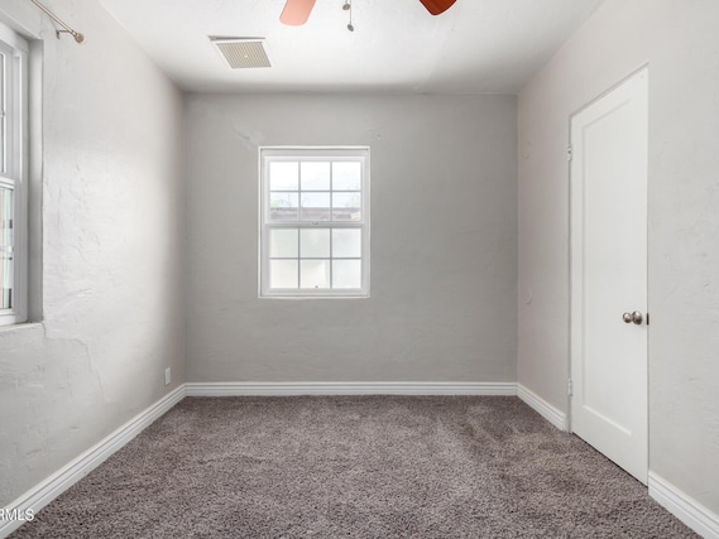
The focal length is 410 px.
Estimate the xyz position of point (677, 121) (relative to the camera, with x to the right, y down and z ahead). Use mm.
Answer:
(1431, -666, 1862)

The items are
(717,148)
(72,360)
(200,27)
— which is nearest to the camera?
(717,148)

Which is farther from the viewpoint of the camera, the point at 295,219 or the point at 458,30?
the point at 295,219

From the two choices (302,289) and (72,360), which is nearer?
(72,360)

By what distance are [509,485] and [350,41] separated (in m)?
2.84

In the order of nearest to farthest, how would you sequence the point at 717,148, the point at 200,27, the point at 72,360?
the point at 717,148
the point at 72,360
the point at 200,27

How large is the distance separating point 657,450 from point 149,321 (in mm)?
3143

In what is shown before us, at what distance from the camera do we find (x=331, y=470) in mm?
2243

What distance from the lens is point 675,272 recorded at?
1874mm

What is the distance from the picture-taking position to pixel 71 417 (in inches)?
81.5

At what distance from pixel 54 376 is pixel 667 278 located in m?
2.96

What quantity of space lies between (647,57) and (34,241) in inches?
123

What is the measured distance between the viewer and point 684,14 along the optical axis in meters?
1.82

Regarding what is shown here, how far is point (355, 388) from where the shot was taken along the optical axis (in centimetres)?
357

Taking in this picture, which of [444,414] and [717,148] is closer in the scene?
[717,148]

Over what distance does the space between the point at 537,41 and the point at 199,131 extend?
108 inches

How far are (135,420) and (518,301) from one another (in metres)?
3.12

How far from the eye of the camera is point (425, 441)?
8.66ft

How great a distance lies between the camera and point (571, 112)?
2758mm

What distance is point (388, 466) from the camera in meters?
2.29

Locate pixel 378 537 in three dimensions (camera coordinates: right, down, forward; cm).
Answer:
(8, 111, 169)

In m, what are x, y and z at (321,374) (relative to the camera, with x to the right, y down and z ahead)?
(-0.34, 0.93, 3.58)

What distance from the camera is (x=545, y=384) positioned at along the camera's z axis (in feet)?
10.2
